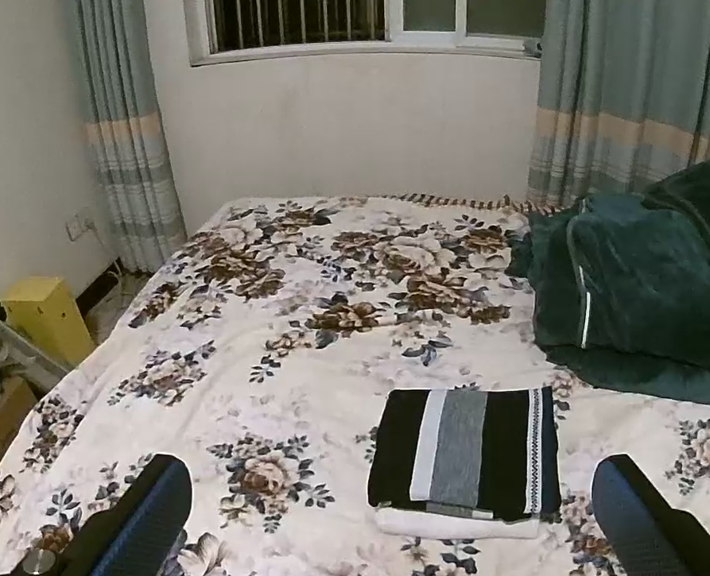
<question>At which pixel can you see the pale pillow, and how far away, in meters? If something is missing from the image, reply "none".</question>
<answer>none</answer>
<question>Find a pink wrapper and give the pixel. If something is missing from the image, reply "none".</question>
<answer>none</answer>
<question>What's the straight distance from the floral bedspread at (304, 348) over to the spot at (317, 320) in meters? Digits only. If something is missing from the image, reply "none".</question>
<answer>0.10</answer>
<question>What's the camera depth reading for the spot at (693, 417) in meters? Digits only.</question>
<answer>0.79</answer>
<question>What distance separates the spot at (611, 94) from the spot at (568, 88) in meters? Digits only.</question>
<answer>0.17</answer>
